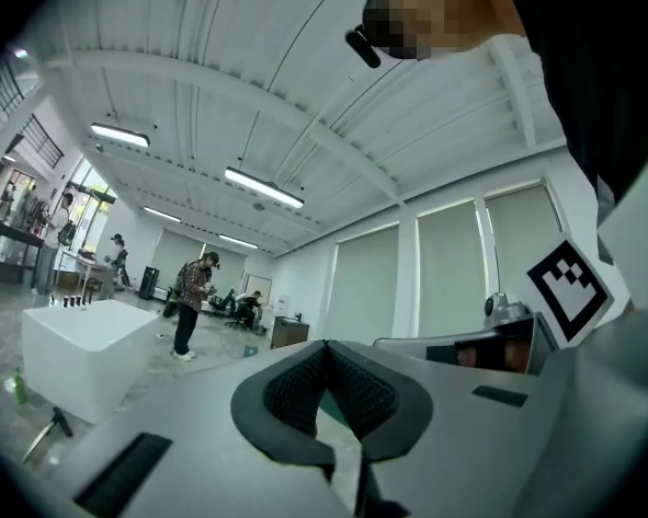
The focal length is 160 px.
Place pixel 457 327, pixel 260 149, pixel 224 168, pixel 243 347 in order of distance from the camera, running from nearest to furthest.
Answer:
pixel 457 327, pixel 260 149, pixel 224 168, pixel 243 347

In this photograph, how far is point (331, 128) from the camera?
152.2 centimetres

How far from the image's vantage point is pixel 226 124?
150.0 centimetres

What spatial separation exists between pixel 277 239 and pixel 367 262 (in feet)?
10.551

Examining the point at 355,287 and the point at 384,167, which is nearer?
the point at 384,167

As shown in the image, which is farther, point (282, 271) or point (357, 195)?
point (282, 271)

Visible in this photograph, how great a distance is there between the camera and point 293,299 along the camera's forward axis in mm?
4217

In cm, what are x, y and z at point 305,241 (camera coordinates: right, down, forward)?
(-49.6, -46.9, 439.9)

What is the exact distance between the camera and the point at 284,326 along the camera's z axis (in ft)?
10.506

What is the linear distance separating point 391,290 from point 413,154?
1.774m

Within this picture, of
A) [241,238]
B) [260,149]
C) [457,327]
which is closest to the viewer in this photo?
[457,327]

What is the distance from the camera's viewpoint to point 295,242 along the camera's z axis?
15.901 feet

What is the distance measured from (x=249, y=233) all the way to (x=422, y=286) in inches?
179.99

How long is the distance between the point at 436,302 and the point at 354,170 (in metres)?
1.955

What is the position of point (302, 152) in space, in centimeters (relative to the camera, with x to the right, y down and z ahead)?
(-27.6, -133.9, 188.6)

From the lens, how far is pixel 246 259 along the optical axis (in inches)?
209.86

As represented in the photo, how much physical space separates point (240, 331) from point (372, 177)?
16.172 ft

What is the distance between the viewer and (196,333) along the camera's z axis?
2.941 m

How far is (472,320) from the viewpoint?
4.369ft

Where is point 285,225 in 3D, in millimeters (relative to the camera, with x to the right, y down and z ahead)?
(-952, -847, 4036)

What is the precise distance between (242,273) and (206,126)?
450.3cm

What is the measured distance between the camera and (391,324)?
2.059 meters

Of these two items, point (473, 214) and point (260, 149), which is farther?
point (260, 149)
